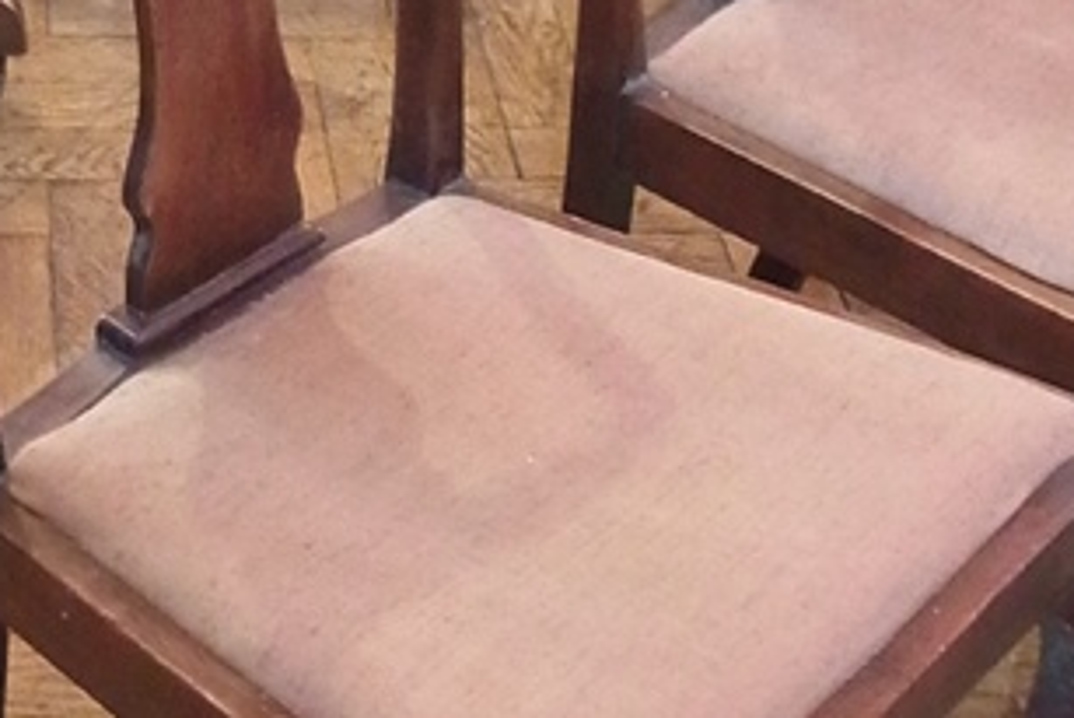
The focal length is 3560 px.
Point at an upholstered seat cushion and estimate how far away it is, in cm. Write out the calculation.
Pixel: (540, 520)
Endpoints: (15, 499), (991, 530)
Size in pixels = sqrt((991 - 15)^2 + (530 - 499)^2) = 976 px
True size ≈ 43.6 cm
Distance from the camera = focal length * true size / size in pixels = 3560 * 43.6 / 976 = 159.0 cm
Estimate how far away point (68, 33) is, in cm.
280.2
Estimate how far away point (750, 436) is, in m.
1.626
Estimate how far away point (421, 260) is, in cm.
173.7
